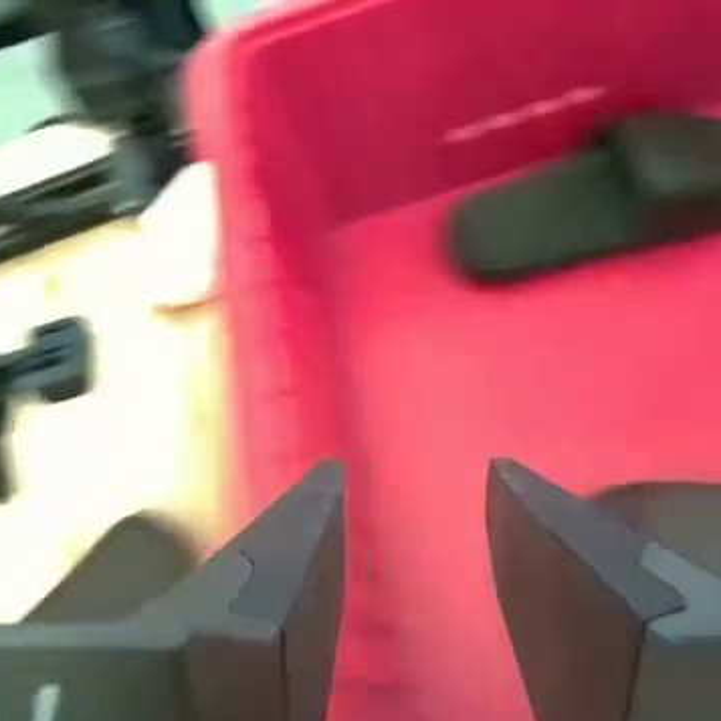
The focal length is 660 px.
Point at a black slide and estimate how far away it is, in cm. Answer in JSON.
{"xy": [679, 174], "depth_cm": 47.7}
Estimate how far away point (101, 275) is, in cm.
63.1
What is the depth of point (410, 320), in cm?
53.6
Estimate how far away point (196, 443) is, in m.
0.526
